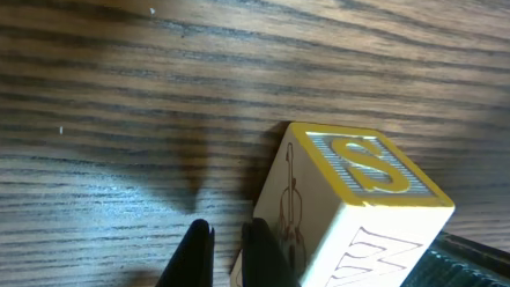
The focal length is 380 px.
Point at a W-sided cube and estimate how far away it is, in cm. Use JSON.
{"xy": [352, 205], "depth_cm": 7.2}
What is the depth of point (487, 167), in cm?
12.4
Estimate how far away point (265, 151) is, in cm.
9.8
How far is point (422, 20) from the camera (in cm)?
8.8
